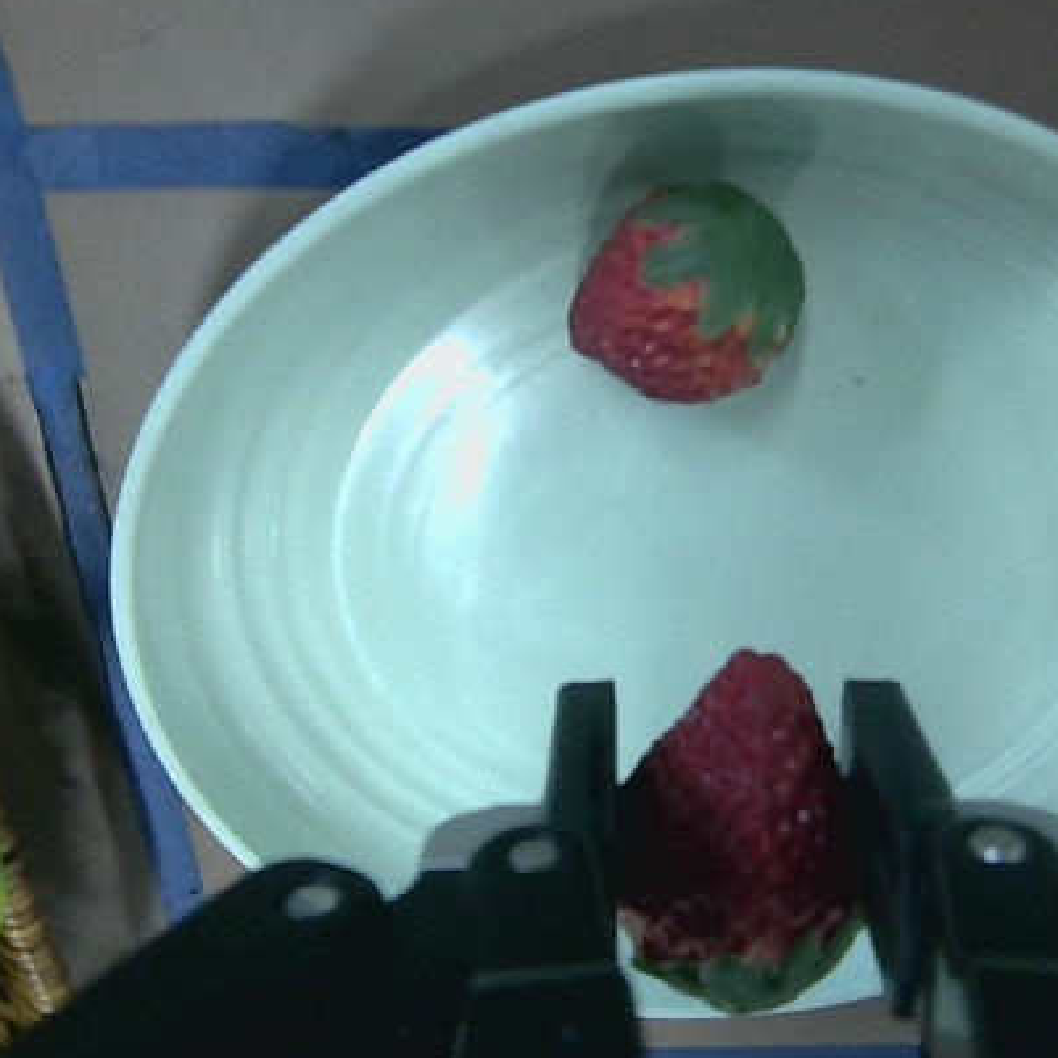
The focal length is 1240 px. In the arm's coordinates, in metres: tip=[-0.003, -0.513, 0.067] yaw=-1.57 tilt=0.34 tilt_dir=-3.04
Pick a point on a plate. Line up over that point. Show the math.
Plate: at (1022, 489)
Where the gripper would land: (735, 746)
Gap right in the image ≈ 0.054 m
Gap up in the image ≈ -0.002 m
Image right, in the arm's axes = (cos(yaw), sin(yaw)) = (cos(-1.57), sin(-1.57)) = (0.001, -1.000)
Image up, in the arm's axes = (-sin(yaw), cos(yaw)) = (1.000, 0.001)
Move = gap right · image right + gap up · image up = 0.054 · (0.001, -1.000) + (-0.002) · (1.000, 0.001) = (-0.002, -0.054) m
Target = tip + move = (-0.003, -0.513) + (-0.002, -0.054) = (-0.005, -0.567) m
Length of the move = √((-0.002)² + (-0.054)²) = 0.054 m
Lined up before the move (within 0.02 m)? 0.054 ≥ 0.02, so no
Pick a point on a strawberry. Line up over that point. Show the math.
Strawberry: at (687, 304)
Where the gripper would land: (735, 746)
Gap right in the image ≈ -0.004 m
Gap up in the image ≈ 0.047 m
Image right, in the arm's axes = (cos(yaw), sin(yaw)) = (cos(-1.57), sin(-1.57)) = (0.001, -1.000)
Image up, in the arm's axes = (-sin(yaw), cos(yaw)) = (1.000, 0.001)
Move = gap right · image right + gap up · image up = -0.004 · (0.001, -1.000) + 0.047 · (1.000, 0.001) = (0.047, 0.004) m
Target = tip + move = (-0.003, -0.513) + (0.047, 0.004) = (0.044, -0.509) m
Length of the move = √(0.047² + 0.004²) = 0.047 m
Lined up before the move (within 0.02 m)? 0.047 ≥ 0.02, so no
